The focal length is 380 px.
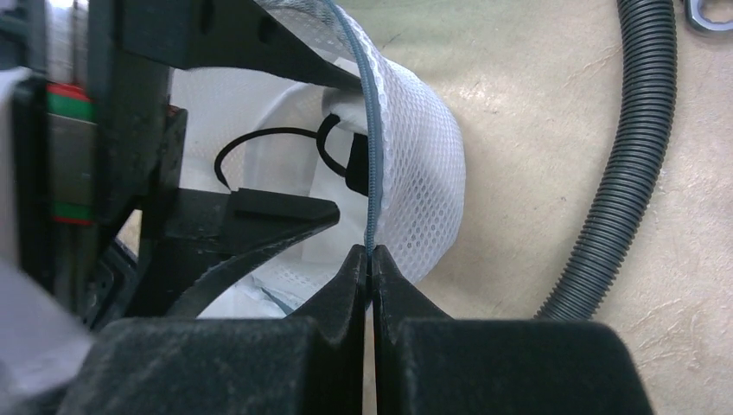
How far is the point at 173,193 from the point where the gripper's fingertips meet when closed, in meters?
0.085

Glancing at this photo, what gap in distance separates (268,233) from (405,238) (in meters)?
0.061

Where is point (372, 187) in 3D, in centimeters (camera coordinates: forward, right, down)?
(14.0, -0.1, -1.0)

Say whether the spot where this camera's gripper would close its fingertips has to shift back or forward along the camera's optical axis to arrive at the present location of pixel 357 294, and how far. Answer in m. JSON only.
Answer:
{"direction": "back", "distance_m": 0.054}

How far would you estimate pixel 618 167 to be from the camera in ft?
0.663

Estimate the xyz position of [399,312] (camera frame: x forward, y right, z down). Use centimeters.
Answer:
(8.1, 0.6, 2.1)

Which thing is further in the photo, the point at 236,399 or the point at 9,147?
the point at 9,147

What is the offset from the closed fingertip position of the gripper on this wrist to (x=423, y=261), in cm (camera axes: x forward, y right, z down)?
(3.5, 2.6, 0.8)

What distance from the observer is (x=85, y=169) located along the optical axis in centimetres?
8.5

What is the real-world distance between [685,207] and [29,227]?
27.8cm

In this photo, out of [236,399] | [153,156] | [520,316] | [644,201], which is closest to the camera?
[236,399]

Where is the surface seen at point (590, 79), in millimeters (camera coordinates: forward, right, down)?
(231, 135, -84)

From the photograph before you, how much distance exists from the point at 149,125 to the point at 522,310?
21.5cm

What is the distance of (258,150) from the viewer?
0.257 meters

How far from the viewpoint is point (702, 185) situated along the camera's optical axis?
0.203 meters

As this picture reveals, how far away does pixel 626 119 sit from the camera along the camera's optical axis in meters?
0.207

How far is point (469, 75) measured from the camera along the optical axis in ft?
0.852

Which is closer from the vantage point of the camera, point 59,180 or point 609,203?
point 59,180

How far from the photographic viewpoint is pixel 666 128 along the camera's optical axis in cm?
19.6

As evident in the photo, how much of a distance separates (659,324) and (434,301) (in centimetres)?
12.5

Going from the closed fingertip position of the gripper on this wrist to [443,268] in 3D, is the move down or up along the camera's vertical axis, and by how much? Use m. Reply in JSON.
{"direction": "down", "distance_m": 0.021}

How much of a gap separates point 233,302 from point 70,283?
0.149 metres

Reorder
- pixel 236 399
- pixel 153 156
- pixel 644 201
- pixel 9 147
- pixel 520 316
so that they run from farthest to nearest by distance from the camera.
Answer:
pixel 520 316 → pixel 644 201 → pixel 153 156 → pixel 9 147 → pixel 236 399

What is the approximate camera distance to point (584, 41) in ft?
0.770

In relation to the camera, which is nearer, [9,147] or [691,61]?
[9,147]

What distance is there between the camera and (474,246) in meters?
0.244

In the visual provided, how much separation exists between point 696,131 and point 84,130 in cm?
27.6
